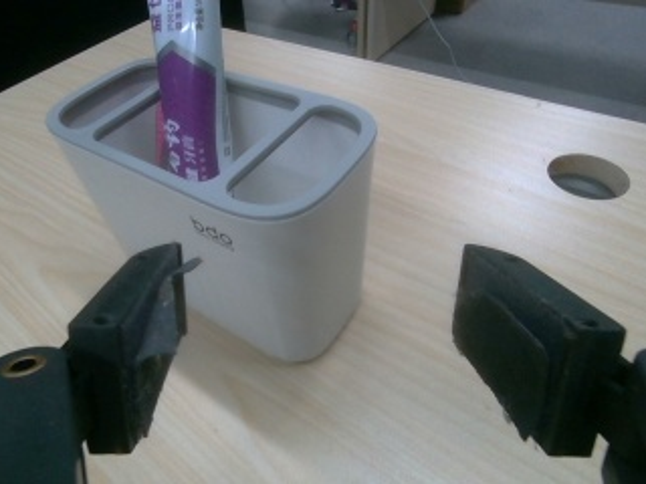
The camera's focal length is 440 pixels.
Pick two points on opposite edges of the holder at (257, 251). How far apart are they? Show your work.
Physical size ≈ 14.4 cm
Opposite edges: (71, 166), (364, 244)
Size in pixels = √((364 − 71)² + (244 − 166)²) = 303 px
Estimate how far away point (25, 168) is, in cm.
38.1
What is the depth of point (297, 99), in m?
0.194
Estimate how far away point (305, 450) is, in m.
0.203
